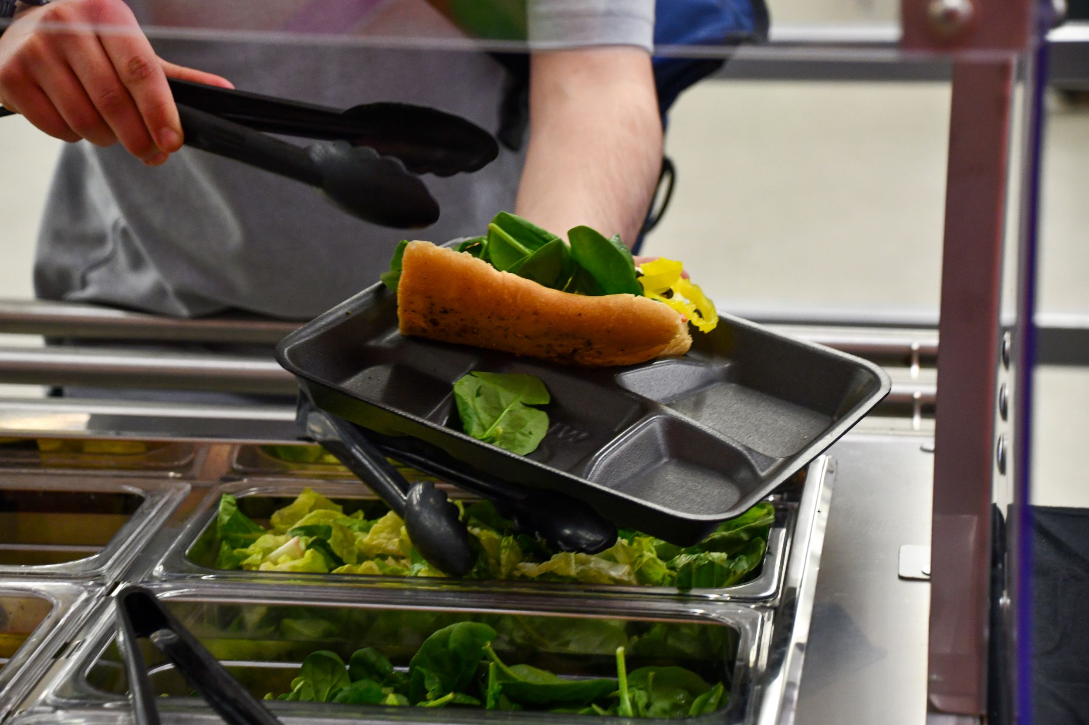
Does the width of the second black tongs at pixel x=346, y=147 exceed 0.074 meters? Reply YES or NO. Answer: NO
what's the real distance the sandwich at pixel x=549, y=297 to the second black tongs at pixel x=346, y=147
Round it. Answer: As the crow flies, the sandwich at pixel x=549, y=297 to the second black tongs at pixel x=346, y=147 is 0.12 meters.
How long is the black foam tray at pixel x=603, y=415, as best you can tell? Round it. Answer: Measured end to end, the black foam tray at pixel x=603, y=415 is approximately 0.24 meters.
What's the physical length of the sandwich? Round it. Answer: The span of the sandwich along its longest direction is 0.15 meters.
